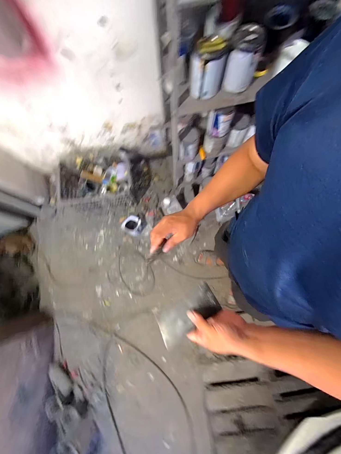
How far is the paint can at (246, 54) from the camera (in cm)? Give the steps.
Endpoints: (253, 23), (235, 93)
Actual size: about 25.0 cm
Size in the image = sqrt((253 - 235)^2 + (93 - 23)^2) = 72 px
Focal length: about 170 px
Distance from the camera = focal length * actual size / size in the image = 170 * 25.0 / 72 = 59.0 cm
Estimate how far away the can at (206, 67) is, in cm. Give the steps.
Endpoints: (213, 35), (199, 99)
Actual size: about 22.5 cm
Size in the image = sqrt((213 - 199)^2 + (99 - 35)^2) = 66 px
Distance from the camera = focal length * actual size / size in the image = 170 * 22.5 / 66 = 58.0 cm
